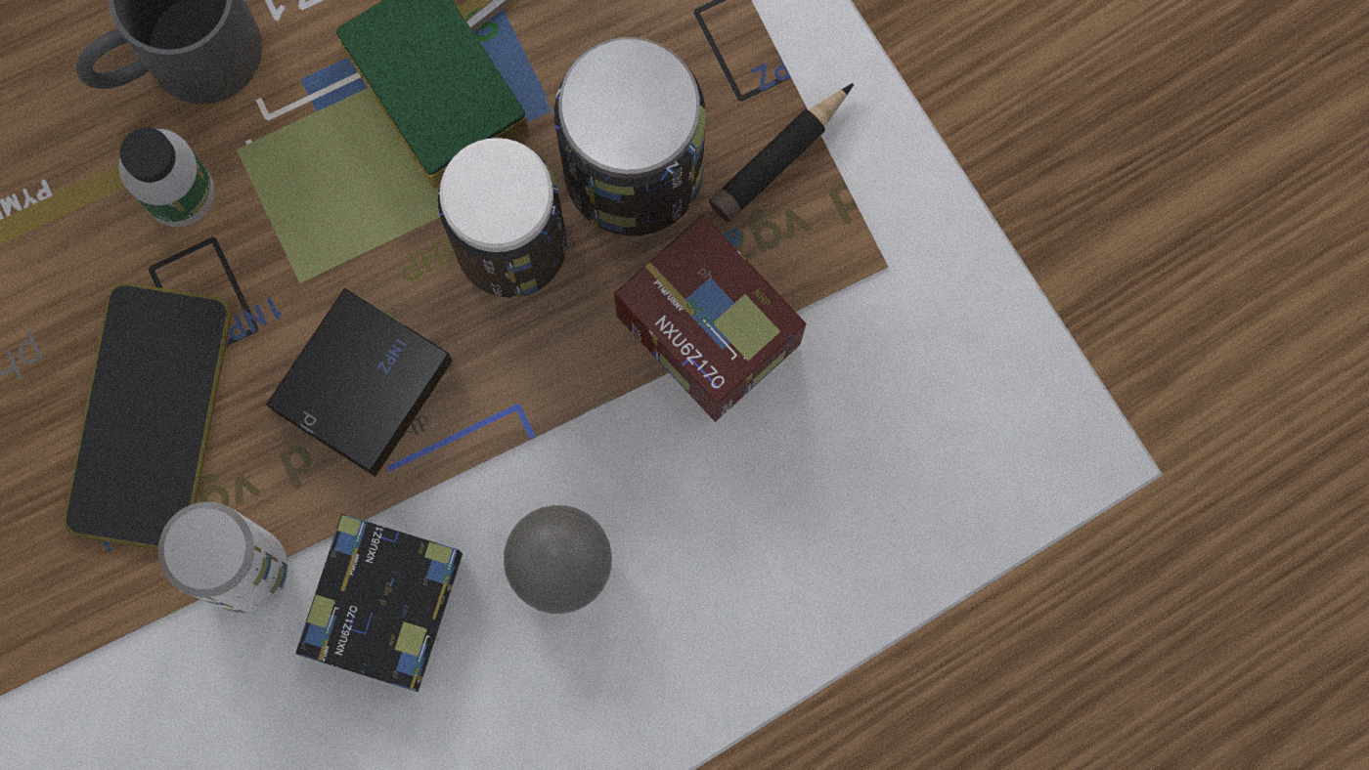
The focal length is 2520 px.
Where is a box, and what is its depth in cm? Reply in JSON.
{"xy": [360, 381], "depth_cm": 151.4}
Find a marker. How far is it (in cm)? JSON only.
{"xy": [775, 156], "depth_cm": 154.7}
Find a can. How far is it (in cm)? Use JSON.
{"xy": [222, 558], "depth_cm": 139.1}
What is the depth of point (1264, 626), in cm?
232.3
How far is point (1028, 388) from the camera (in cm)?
154.6
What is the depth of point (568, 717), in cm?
151.3
